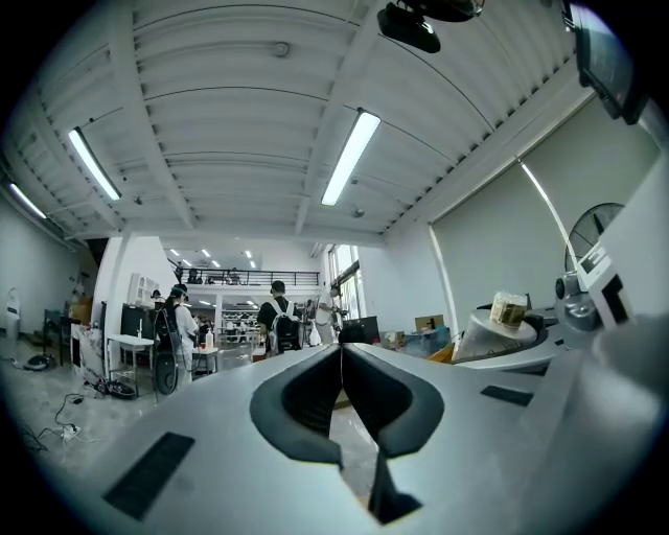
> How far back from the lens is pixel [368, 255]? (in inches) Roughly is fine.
158 inches.
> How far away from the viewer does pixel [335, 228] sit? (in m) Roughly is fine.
2.99 meters.
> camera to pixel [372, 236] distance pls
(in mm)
3277 millimeters.
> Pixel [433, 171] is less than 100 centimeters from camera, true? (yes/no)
No.
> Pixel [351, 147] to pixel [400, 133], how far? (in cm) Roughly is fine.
65 centimeters.
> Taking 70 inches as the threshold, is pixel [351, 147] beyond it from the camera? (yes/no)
No.
